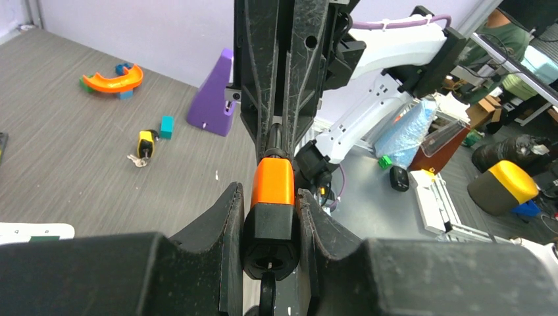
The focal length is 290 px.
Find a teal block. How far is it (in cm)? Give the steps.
Location: (167, 122)
Endpoints: (165, 138), (168, 115)
Size in pixels = √((168 - 165)² + (138 - 115)²) = 23 px
Actual size ≈ 5.6 cm
Distance from the camera = focal length × actual size / size in pixels = 290 × 5.6 / 23 = 70.6 cm
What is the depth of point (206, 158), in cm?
66.5
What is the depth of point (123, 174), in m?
0.56
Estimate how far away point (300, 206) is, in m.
0.11
